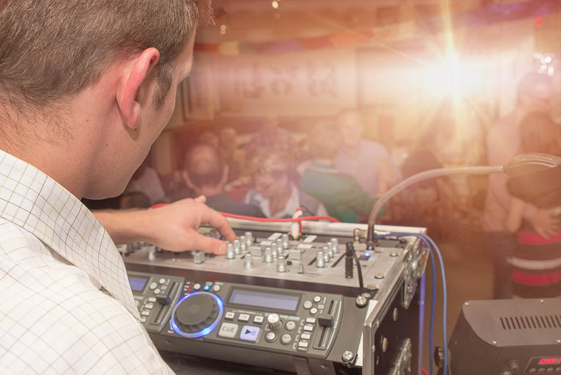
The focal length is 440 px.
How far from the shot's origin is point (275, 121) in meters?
2.35

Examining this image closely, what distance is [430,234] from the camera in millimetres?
2168

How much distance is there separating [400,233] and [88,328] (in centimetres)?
92

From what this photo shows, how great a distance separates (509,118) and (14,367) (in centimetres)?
206

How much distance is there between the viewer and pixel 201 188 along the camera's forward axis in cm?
256

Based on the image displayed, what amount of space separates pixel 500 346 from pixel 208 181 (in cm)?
195

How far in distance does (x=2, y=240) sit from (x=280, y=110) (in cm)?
199

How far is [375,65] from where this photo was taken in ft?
6.84

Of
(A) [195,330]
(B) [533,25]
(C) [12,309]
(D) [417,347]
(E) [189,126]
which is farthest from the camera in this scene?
(E) [189,126]

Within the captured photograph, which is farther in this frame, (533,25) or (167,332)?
(533,25)

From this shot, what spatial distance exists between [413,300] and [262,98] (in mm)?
1558

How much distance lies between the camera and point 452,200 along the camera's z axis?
2.10m

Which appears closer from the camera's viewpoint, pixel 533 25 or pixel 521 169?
pixel 521 169

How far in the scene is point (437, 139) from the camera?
6.73 ft

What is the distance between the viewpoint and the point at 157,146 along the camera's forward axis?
258cm

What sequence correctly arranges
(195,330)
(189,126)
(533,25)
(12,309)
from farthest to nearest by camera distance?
(189,126) > (533,25) > (195,330) > (12,309)

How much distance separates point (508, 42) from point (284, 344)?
171 cm

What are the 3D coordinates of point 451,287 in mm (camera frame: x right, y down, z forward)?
(830, 486, 2119)

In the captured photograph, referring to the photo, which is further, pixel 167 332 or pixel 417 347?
pixel 417 347

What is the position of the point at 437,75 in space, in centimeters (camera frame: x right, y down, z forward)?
(71, -51, 199)

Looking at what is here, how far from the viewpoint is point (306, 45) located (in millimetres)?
2211

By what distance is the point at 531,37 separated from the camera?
182 cm

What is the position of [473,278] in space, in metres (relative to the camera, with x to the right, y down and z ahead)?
(0.92, 0.43, 2.08)
